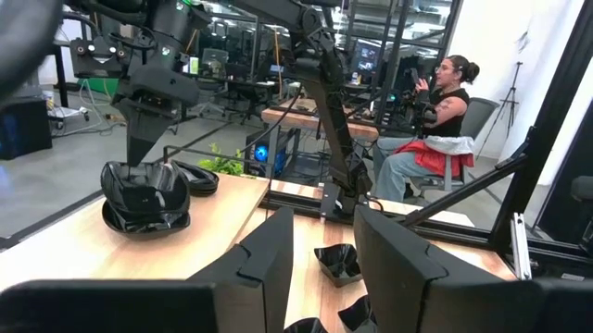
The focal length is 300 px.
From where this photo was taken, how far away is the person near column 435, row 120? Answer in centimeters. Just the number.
185

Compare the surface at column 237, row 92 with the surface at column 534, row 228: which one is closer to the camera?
surface at column 534, row 228

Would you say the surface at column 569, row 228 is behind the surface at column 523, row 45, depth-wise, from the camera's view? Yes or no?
No.

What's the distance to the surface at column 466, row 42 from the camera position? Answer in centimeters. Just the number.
400

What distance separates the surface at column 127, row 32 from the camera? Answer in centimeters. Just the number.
35

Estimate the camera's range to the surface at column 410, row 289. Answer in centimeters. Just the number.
7

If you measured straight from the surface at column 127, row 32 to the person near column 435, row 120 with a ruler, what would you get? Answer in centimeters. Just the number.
184

